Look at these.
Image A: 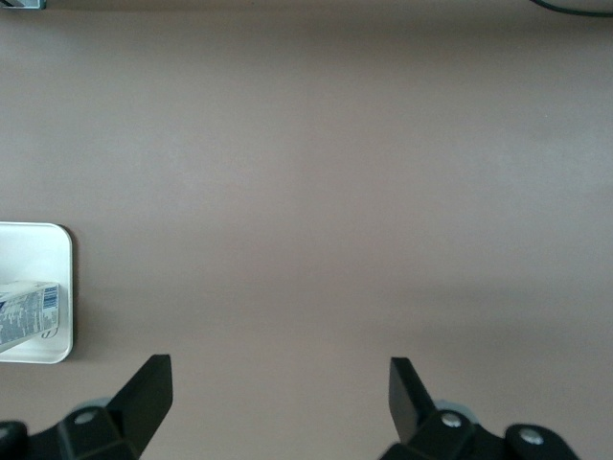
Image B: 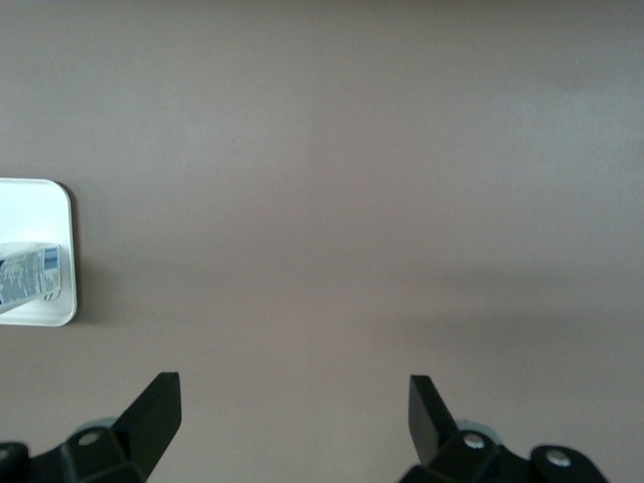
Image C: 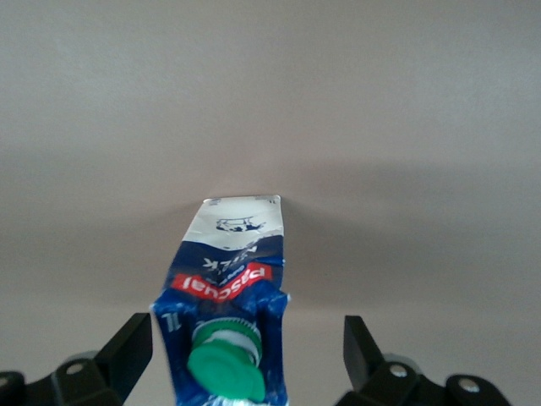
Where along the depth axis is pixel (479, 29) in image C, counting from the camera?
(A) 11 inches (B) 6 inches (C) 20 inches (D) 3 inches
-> A
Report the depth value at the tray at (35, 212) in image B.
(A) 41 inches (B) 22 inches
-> B
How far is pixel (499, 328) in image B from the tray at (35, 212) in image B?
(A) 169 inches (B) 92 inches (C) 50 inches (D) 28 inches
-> D
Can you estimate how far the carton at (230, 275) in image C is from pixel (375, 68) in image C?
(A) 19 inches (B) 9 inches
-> B
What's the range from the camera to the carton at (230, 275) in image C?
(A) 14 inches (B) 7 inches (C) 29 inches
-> B
